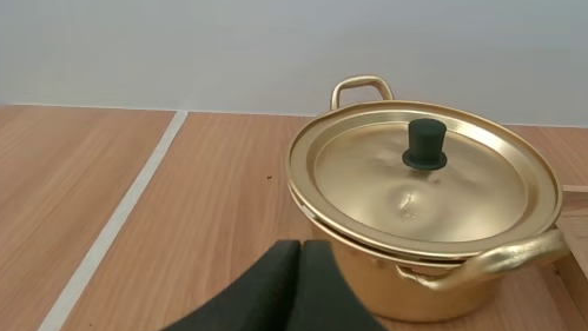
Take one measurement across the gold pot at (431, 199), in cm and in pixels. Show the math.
True span ≈ 18.7 cm
Edges: (353, 77), (494, 293)
Apparent span = √((494 - 353)² + (293 - 77)²) = 258 px
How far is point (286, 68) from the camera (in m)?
0.47
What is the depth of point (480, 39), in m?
0.46
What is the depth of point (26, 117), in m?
0.46
